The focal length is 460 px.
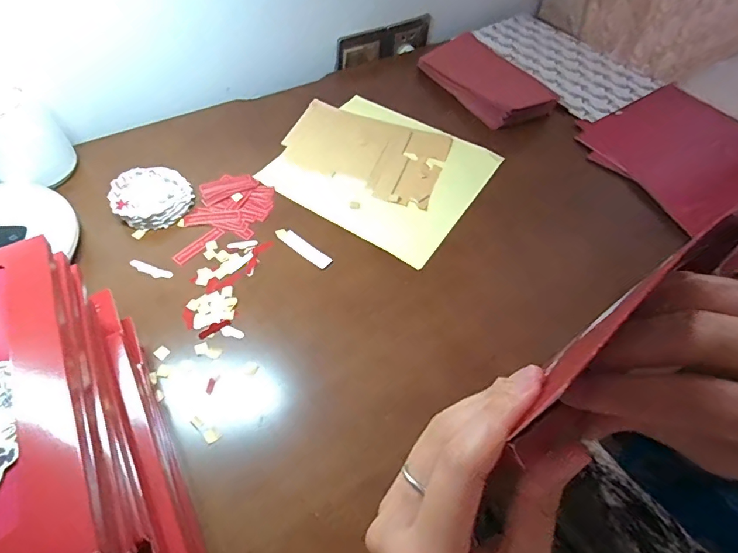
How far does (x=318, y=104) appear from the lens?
0.592 m

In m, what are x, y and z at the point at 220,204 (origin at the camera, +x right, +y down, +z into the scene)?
(-0.165, -0.080, 0.483)

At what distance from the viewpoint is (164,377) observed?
36.8cm

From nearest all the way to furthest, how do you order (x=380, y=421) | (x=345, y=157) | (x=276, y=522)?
(x=276, y=522)
(x=380, y=421)
(x=345, y=157)

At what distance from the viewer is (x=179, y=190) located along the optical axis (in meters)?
0.464

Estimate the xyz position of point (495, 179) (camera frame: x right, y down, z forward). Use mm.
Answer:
(150, -119, 559)

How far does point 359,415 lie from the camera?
1.206 feet

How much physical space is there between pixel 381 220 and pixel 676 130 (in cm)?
46.5

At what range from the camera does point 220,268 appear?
1.433ft

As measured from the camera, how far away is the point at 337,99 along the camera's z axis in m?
0.613

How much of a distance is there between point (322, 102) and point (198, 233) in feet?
0.860

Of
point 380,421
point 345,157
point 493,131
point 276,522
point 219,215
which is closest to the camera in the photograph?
point 276,522

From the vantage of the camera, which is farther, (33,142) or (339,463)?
(33,142)

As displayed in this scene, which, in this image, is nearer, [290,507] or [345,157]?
[290,507]

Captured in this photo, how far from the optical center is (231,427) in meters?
0.352

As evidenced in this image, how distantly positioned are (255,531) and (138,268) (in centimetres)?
25.8

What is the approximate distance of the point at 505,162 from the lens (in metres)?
0.576

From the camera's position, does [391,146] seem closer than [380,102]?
Yes

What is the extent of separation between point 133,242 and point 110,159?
14.5cm

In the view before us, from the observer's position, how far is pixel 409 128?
0.591 meters

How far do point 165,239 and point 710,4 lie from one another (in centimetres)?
159.1

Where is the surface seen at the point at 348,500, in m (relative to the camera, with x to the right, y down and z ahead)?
(-0.017, 0.156, 0.334)

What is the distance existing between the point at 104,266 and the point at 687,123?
2.504ft
